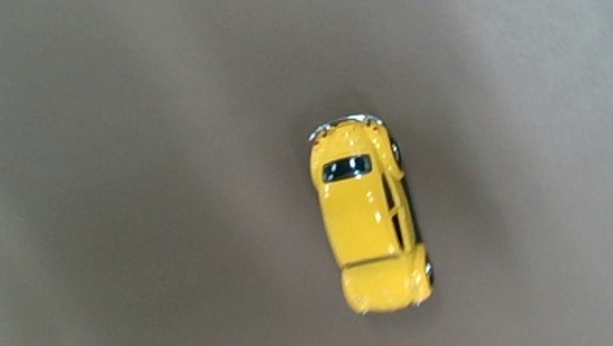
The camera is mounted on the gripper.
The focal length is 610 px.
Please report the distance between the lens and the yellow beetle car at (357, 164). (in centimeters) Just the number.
30.2
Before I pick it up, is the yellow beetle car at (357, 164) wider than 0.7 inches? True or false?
True
